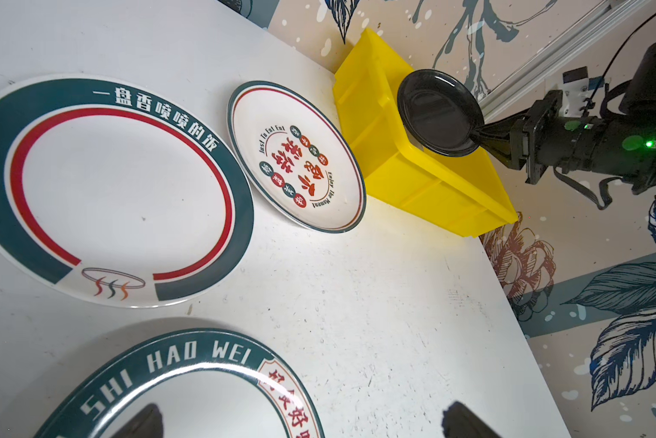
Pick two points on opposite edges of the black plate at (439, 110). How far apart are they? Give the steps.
Physical span ≈ 15.7 cm
Edges: (405, 77), (476, 148)
Span in the image = √((476 − 405)² + (148 − 77)²) = 100 px
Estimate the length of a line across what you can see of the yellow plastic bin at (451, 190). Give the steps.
Physical span ≈ 39.9 cm
Edges: (337, 71), (481, 234)
Span in the image = √((481 − 337)² + (234 − 71)²) = 217 px
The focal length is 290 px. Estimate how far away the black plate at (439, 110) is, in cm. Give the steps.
Depth = focal length × physical span / span in the image = 290 × 15.7 / 100 = 45.5 cm
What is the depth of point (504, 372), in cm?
47.7
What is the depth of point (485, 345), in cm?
47.7
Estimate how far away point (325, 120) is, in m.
0.410
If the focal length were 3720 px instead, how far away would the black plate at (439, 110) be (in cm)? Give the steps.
Depth = focal length × physical span / span in the image = 3720 × 15.7 / 100 = 584.0 cm
